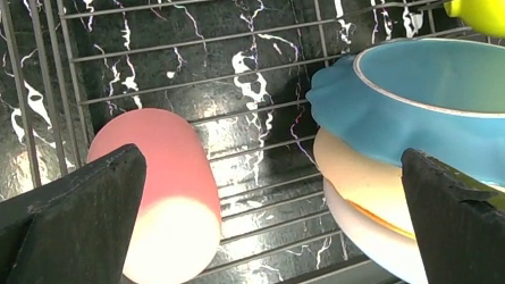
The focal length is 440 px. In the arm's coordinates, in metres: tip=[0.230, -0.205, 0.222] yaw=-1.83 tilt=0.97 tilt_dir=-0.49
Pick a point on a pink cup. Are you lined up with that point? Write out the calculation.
Pink cup: pixel (159, 210)
Going straight down, the gripper lands at: (193, 139)
Gap right in the picture ≈ -0.034 m
Gap up in the picture ≈ -0.030 m
Picture right, in the arm's axes = (cos(yaw), sin(yaw)) = (cos(-1.83), sin(-1.83)) = (-0.256, -0.967)
Picture up, in the arm's axes = (-sin(yaw), cos(yaw)) = (0.967, -0.256)
Move = gap right * picture right + gap up * picture up = -0.034 * (-0.256, -0.967) + (-0.030) * (0.967, -0.256) = (-0.020, 0.041) m
New position = tip + move = (0.230, -0.205) + (-0.020, 0.041) = (0.210, -0.164) m
Length of the move = sqrt((-0.020)^2 + 0.041^2) = 0.046 m
Lined up (within 0.02 m)? 0.046 >= 0.02, so no
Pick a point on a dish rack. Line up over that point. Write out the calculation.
Dish rack: pixel (30, 51)
Going straight down, the gripper lands at: (193, 139)
Gap right in the picture ≈ -0.119 m
Gap up in the picture ≈ 0.063 m
Picture right, in the arm's axes = (cos(yaw), sin(yaw)) = (cos(-1.83), sin(-1.83)) = (-0.256, -0.967)
Picture up, in the arm's axes = (-sin(yaw), cos(yaw)) = (0.967, -0.256)
Move = gap right * picture right + gap up * picture up = -0.119 * (-0.256, -0.967) + 0.063 * (0.967, -0.256) = (0.091, 0.099) m
New position = tip + move = (0.230, -0.205) + (0.091, 0.099) = (0.321, -0.106) m
Length of the move = sqrt(0.091^2 + 0.099^2) = 0.134 m
Lined up already (within 0.02 m)? 0.134 >= 0.02, so no
